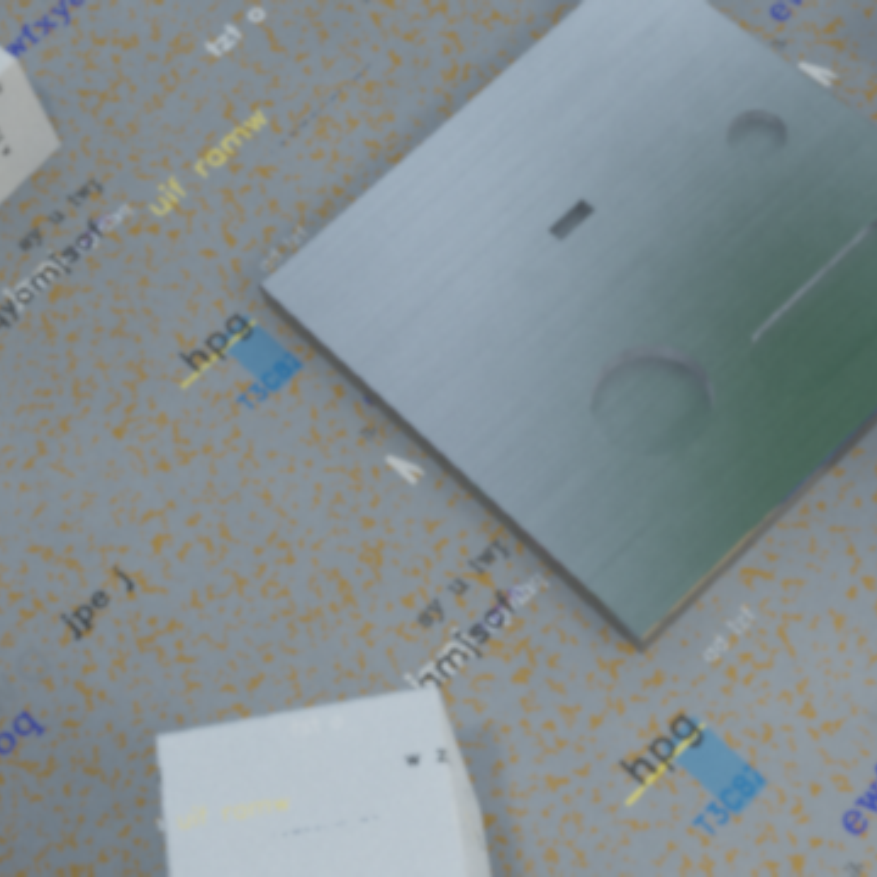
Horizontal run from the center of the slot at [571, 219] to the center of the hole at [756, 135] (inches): 2.3
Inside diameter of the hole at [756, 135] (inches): 0.7
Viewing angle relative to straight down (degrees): 24
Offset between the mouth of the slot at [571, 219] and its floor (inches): 0.2
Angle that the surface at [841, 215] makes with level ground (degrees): 0
